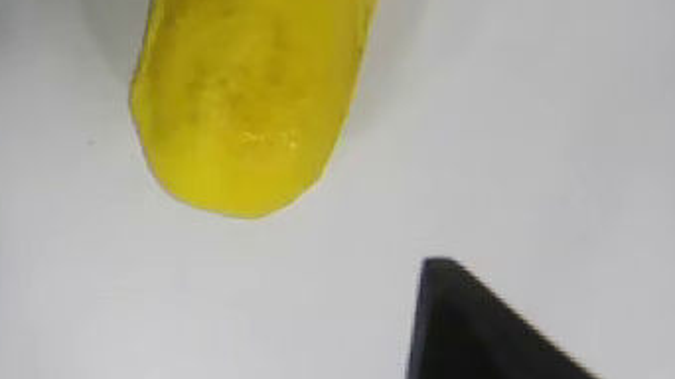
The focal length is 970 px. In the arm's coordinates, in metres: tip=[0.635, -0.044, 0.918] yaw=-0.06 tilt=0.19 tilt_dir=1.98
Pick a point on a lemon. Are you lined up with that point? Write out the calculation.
Lemon: at (257, 44)
Going straight down, the gripper lands at: (213, 148)
Gap right in the picture ≈ 0.009 m
Gap up in the picture ≈ 0.022 m
Picture right, in the arm's axes = (cos(yaw), sin(yaw)) = (cos(-0.06), sin(-0.06)) = (0.998, -0.060)
Picture up, in the arm's axes = (-sin(yaw), cos(yaw)) = (0.060, 0.998)
Move = gap right × picture right + gap up × picture up = 0.009 × (0.998, -0.060) + 0.022 × (0.060, 0.998) = (0.010, 0.021) m
New position = tip + move = (0.635, -0.044) + (0.010, 0.021) = (0.645, -0.023) m
Distance to move = √(0.010² + 0.021²) = 0.023 m
Lined up (within 0.02 m)? 0.023 ≥ 0.02, so no
